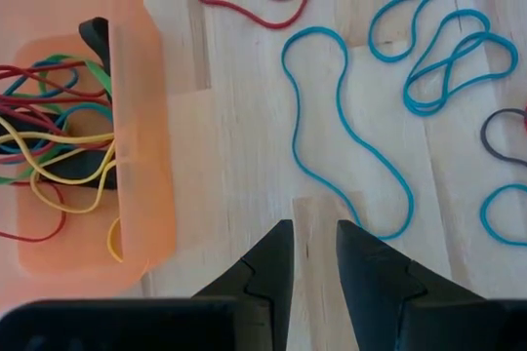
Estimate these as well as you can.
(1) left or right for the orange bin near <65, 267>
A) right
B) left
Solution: B)
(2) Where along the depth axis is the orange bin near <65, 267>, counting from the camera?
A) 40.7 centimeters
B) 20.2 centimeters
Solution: B)
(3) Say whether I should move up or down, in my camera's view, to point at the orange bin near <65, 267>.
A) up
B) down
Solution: B)
